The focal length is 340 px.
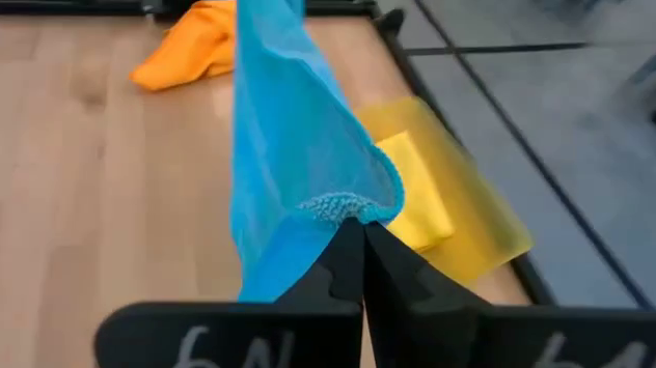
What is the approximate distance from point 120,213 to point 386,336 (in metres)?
0.396

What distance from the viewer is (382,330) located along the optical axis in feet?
0.243

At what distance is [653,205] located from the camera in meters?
1.750

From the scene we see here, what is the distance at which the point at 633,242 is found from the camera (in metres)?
1.594

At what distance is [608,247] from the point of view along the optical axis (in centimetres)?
155.0

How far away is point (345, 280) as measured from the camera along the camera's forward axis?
6.8 cm

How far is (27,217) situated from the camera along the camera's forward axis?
35.9 centimetres

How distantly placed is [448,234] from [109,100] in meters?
0.487

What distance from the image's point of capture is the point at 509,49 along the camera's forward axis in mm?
2334

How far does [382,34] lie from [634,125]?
2335 mm

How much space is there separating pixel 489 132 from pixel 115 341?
2.041 metres

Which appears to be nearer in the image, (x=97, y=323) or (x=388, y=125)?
(x=97, y=323)

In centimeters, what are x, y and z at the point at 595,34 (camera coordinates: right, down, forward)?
(214.3, -119.7, 266.2)

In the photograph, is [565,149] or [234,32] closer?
[234,32]

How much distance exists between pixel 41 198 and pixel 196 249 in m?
0.184

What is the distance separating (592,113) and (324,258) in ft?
8.724

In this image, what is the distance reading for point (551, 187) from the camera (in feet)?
5.585

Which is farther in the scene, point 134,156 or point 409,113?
point 409,113

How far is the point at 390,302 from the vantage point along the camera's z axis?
0.068 metres

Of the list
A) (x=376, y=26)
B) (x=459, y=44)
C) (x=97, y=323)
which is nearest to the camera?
(x=97, y=323)

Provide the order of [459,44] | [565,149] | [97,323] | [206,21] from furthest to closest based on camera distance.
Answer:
[459,44] > [565,149] > [206,21] > [97,323]

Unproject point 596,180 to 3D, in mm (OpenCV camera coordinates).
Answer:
(1434, -17, 1777)

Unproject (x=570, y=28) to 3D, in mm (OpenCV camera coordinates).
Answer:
(1931, -1239, 2644)
